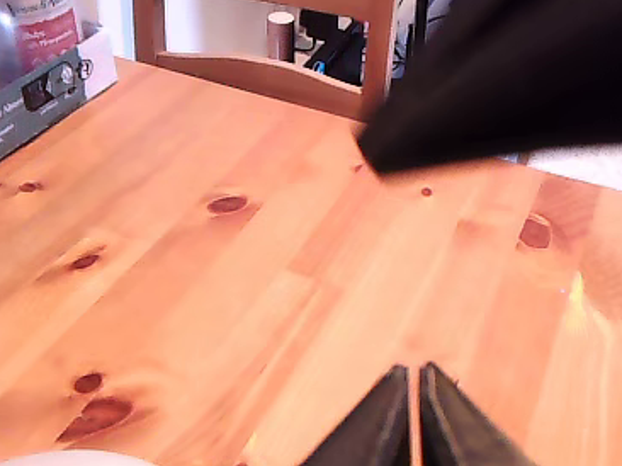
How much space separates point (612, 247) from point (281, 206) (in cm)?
25.2

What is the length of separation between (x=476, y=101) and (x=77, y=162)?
1.733ft

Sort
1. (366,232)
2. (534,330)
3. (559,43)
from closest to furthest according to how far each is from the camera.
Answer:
(559,43) < (534,330) < (366,232)

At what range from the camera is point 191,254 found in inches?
21.62

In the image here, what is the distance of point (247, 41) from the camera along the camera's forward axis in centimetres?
134.4

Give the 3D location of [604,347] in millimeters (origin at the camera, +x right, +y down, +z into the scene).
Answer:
(189, 74, 480)

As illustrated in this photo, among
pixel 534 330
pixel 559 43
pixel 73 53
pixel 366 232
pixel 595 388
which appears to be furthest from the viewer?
pixel 73 53

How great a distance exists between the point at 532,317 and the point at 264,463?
202 mm

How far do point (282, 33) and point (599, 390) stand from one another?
956 millimetres

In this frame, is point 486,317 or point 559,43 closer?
point 559,43

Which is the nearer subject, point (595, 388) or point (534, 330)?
point (595, 388)

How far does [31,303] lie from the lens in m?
0.51

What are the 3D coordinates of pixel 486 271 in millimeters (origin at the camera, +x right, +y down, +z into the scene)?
(125, 27, 536)

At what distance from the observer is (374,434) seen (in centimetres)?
10.3

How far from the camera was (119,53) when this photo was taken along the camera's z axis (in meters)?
1.06

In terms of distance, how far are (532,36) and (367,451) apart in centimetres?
9.1

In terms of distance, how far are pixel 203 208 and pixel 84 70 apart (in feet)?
0.63

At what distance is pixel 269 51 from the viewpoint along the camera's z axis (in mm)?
1314

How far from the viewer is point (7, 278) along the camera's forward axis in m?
0.53

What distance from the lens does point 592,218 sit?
1.911 ft

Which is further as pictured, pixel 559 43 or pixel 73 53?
pixel 73 53

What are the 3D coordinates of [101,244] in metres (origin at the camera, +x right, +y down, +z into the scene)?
(-0.146, 0.008, 0.559)

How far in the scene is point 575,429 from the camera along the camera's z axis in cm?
43.3
